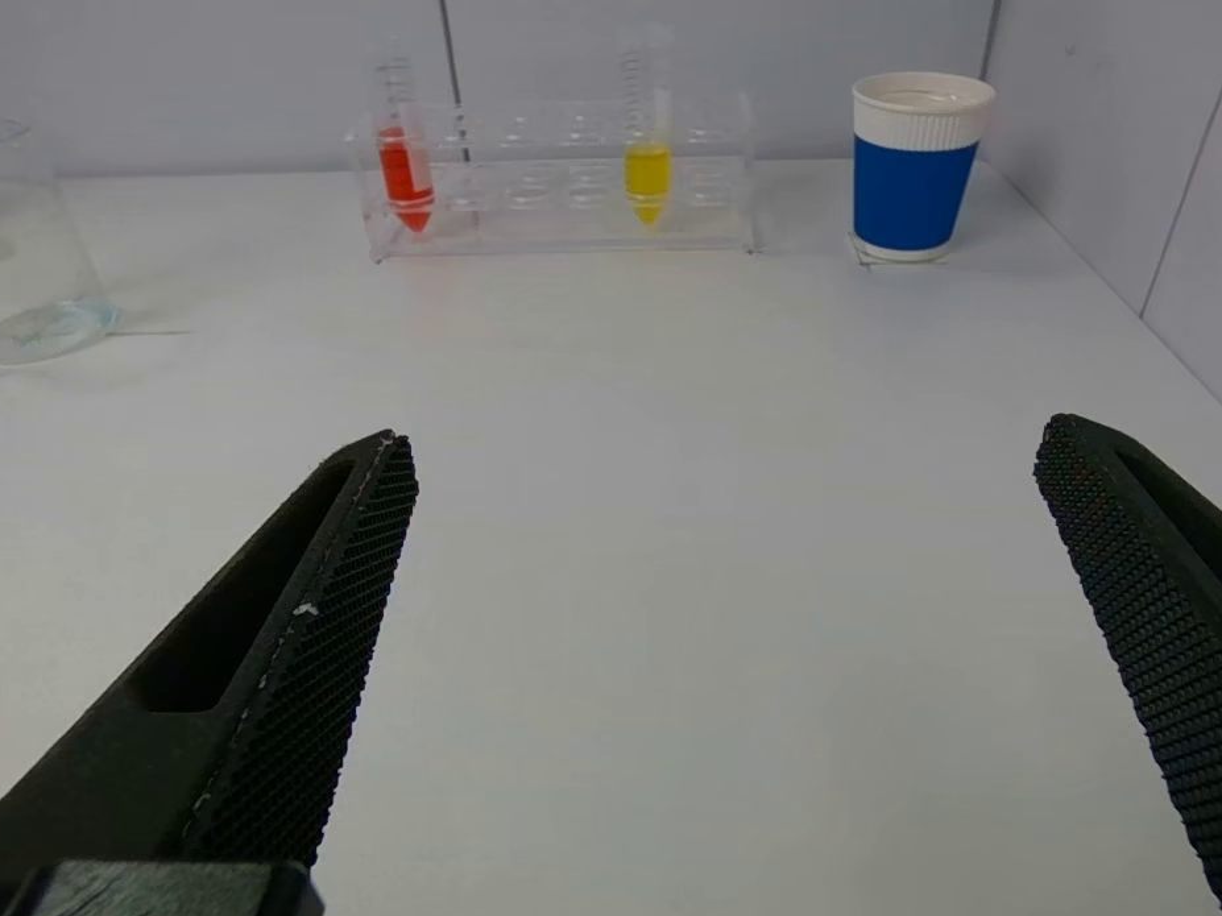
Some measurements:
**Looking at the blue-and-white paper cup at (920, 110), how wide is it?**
My estimate is 62 millimetres.

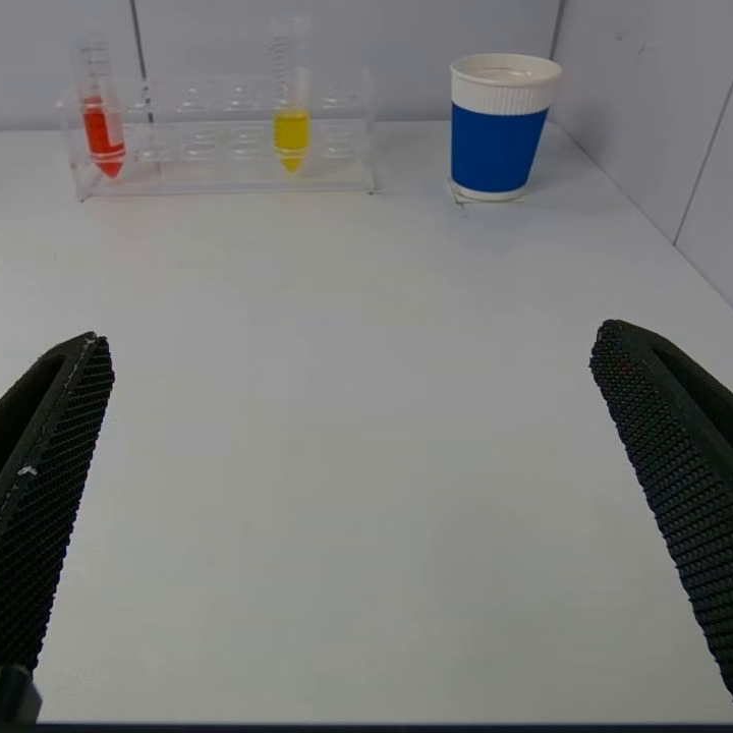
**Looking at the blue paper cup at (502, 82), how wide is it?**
My estimate is 63 millimetres.

